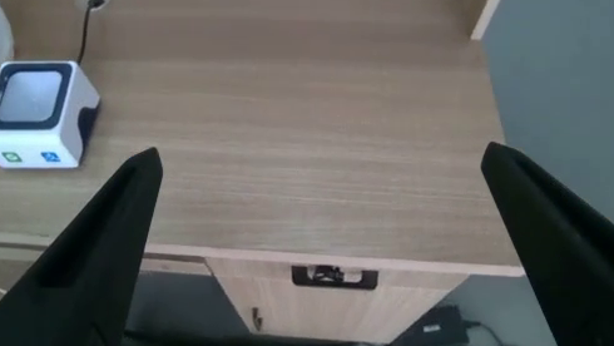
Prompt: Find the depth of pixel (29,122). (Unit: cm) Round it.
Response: 42 centimeters

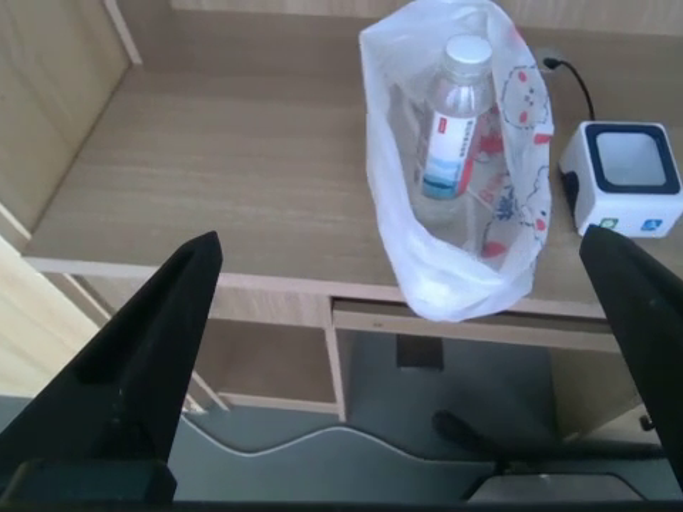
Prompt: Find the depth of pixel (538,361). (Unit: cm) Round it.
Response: 114 centimeters

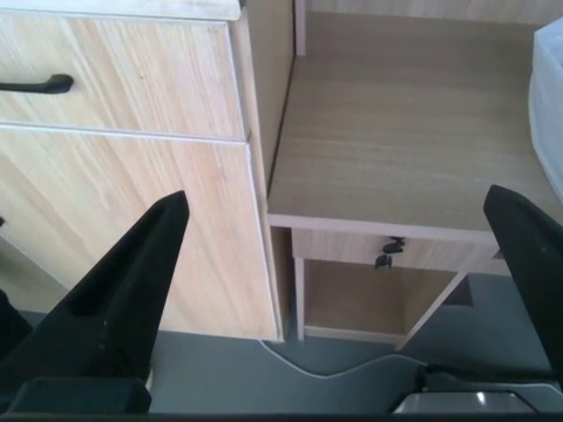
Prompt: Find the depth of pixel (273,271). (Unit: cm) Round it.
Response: 66 centimeters

